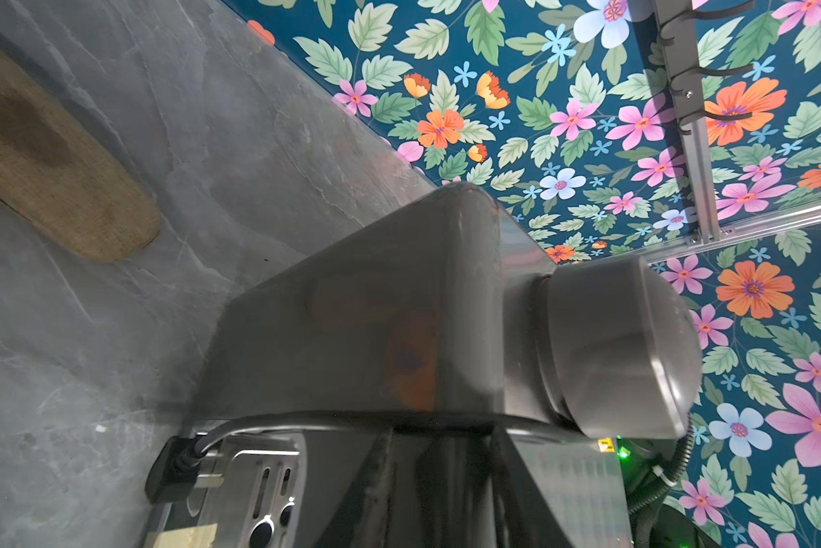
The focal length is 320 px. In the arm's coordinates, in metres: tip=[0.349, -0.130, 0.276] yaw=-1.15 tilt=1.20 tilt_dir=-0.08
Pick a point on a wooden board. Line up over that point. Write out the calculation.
Wooden board: at (64, 179)
Going straight down, the gripper lands at: (439, 443)
Gap right in the image ≈ -0.114 m
Gap up in the image ≈ 0.142 m
Image right, in the arm's axes = (cos(yaw), sin(yaw)) = (cos(-1.15), sin(-1.15)) = (0.408, -0.913)
Image up, in the arm's axes = (-sin(yaw), cos(yaw)) = (0.913, 0.408)
Move = gap right × image right + gap up × image up = -0.114 × (0.408, -0.913) + 0.142 × (0.913, 0.408) = (0.083, 0.162) m
Goal = tip + move = (0.349, -0.130) + (0.083, 0.162) = (0.432, 0.032) m
Length of the move = √(0.083² + 0.162²) = 0.182 m
Already lined up (within 0.02 m)? 0.182 ≥ 0.02, so no
